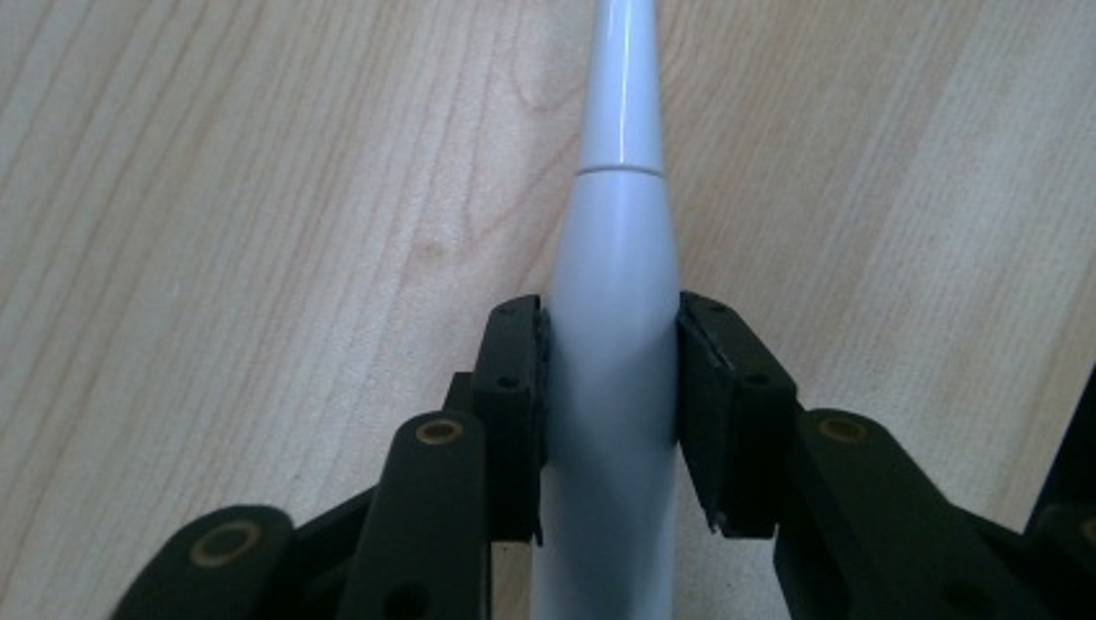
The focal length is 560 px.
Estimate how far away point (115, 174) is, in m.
0.108
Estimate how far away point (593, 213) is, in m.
0.088
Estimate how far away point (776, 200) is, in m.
0.112
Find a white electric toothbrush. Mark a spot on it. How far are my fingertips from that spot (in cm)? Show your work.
Where the fingertips would meet: pixel (596, 347), depth ≈ 11.4 cm
White electric toothbrush: pixel (603, 561), depth ≈ 8.6 cm
Ahead = object depth - fingertip depth = 8.6 - 11.4 = -2.8 cm
Right of the fingertips ≈ -0.1 cm
Down from the fingertips ≈ 3.1 cm
Distance = sqrt(ahead^2 + right^2 + down^2) = sqrt((-2.8)^2 + (-0.1)^2 + 3.1^2) = 4.2 cm
